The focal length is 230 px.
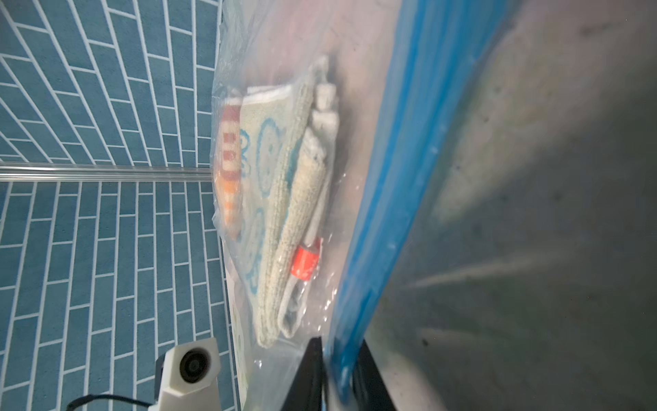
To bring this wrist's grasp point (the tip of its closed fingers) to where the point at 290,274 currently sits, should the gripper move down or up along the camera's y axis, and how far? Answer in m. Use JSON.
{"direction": "up", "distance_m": 0.019}

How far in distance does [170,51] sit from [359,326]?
59.6 cm

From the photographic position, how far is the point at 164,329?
1.950ft

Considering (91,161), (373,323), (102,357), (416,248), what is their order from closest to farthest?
(416,248) < (373,323) < (102,357) < (91,161)

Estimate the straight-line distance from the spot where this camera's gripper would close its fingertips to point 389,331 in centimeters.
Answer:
2.5

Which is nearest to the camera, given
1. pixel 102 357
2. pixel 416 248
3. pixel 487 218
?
pixel 487 218

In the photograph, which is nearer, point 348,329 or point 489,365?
point 489,365

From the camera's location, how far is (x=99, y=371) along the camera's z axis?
1.697ft

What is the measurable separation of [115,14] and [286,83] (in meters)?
0.451

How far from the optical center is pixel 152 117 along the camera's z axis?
56.8 centimetres

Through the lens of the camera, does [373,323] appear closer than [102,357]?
Yes

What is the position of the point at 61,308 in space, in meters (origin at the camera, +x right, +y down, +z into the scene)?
(-0.626, 0.203, 0.533)

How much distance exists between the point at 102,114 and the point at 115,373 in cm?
55.0

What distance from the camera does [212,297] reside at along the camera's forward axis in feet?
2.200

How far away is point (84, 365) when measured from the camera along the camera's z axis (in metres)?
0.511

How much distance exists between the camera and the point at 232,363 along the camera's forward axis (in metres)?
0.626

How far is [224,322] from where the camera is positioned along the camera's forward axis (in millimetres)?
658

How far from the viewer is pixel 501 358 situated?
63 millimetres

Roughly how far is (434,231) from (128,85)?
66.9 cm

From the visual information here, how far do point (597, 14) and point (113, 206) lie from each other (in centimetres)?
91.2

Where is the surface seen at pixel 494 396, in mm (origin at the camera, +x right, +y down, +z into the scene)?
(46, 48, 65)

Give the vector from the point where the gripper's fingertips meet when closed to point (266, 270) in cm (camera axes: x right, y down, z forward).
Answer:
(-3.7, -2.0, 3.5)

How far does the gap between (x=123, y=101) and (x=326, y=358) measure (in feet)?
2.252

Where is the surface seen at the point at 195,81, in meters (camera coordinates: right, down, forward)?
(-0.307, -0.277, 0.521)

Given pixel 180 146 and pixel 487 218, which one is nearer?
pixel 487 218

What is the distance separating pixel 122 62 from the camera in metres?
0.448

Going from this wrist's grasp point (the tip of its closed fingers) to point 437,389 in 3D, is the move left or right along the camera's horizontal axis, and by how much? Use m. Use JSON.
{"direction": "right", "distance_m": 0.037}
